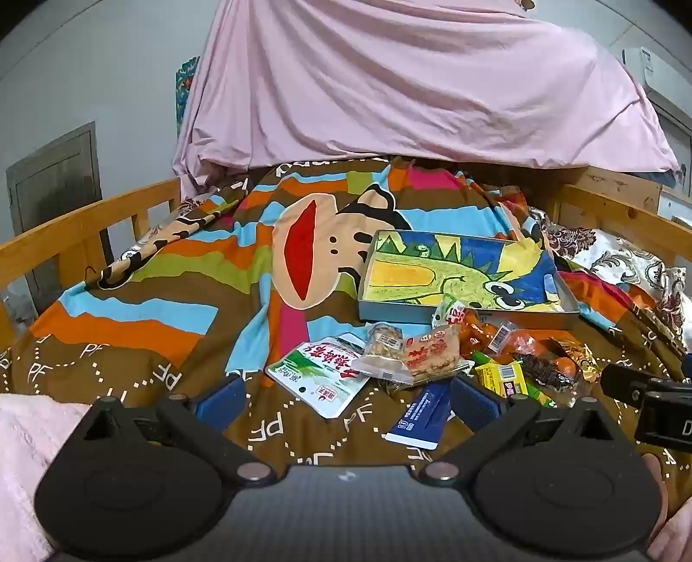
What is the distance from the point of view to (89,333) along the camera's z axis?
0.282 meters

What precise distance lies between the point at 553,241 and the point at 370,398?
24.50 inches

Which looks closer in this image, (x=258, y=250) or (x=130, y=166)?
(x=258, y=250)

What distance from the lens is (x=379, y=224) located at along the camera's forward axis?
2.210ft

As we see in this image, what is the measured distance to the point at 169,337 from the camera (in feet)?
1.039

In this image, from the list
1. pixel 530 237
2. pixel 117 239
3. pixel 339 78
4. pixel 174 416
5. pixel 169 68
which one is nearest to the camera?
pixel 174 416

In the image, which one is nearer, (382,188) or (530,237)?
(530,237)

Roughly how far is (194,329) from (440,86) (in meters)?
0.815

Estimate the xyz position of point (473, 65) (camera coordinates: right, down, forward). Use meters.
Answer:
(0.339, -0.640, 0.650)

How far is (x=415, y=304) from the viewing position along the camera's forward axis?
17.59 inches

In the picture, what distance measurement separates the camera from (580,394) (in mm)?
285

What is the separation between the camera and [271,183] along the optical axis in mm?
748

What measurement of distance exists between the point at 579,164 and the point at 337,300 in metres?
0.756

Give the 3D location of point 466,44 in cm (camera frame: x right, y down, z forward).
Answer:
(32.6, -71.2, 63.3)

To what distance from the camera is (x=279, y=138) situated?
845 mm

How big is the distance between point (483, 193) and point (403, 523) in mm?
833

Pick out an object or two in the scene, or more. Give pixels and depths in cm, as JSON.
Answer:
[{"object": "brown cartoon-print blanket", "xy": [130, 311], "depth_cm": 35.6}, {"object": "green-and-white packet", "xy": [322, 375], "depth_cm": 33.1}, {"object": "blue packet", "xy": [418, 416], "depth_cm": 27.9}]

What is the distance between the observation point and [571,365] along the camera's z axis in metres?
0.312
